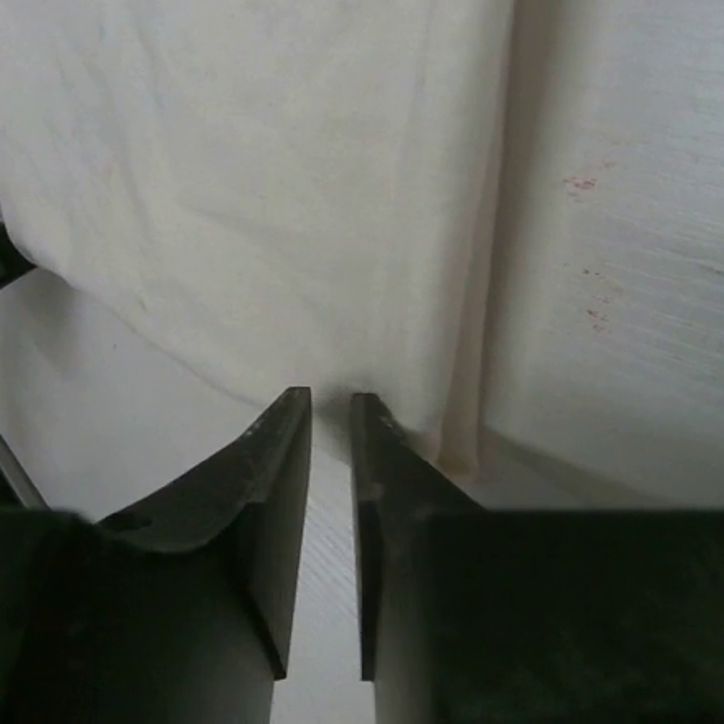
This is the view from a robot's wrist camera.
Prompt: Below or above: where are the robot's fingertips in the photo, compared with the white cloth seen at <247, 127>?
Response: Below

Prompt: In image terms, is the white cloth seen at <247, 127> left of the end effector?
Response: Yes

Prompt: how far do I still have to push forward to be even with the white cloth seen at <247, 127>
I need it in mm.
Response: 65

